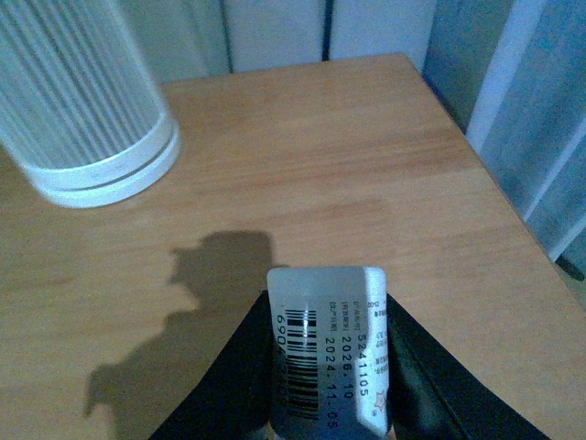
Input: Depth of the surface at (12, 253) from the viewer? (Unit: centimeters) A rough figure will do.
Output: 26 centimeters
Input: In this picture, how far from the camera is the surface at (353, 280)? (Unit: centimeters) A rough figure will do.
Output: 8 centimeters
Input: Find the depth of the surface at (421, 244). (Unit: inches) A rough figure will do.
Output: 10 inches
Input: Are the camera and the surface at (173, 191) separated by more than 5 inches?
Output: Yes
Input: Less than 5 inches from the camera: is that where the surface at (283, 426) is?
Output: Yes
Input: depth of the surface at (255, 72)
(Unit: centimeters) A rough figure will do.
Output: 40 centimeters
